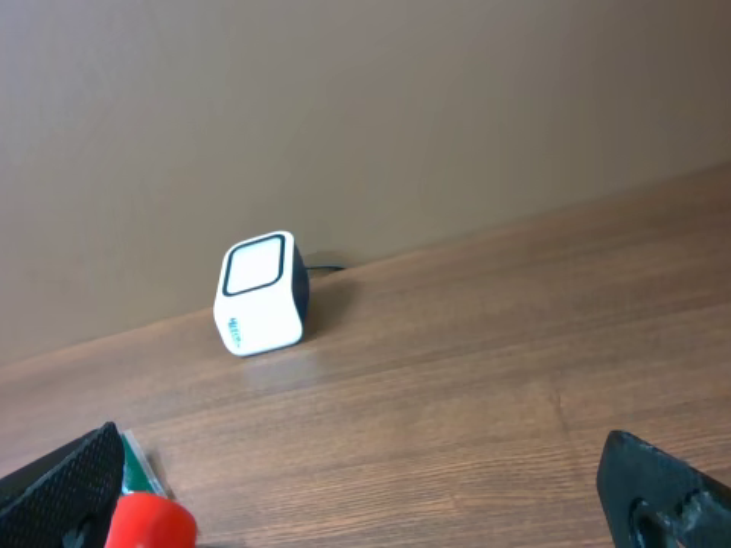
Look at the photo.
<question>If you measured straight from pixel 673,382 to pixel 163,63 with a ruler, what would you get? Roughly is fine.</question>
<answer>about 566 mm</answer>
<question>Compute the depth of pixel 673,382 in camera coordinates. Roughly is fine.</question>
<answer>about 320 mm</answer>
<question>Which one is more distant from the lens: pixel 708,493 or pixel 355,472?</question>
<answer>pixel 355,472</answer>
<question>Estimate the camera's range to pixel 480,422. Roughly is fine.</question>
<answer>about 344 mm</answer>
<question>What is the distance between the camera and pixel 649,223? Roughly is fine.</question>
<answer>about 508 mm</answer>
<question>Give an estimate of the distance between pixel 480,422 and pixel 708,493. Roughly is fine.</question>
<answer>about 287 mm</answer>
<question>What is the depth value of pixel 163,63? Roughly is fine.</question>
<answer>about 541 mm</answer>
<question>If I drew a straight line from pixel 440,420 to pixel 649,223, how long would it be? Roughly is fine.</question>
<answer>about 324 mm</answer>
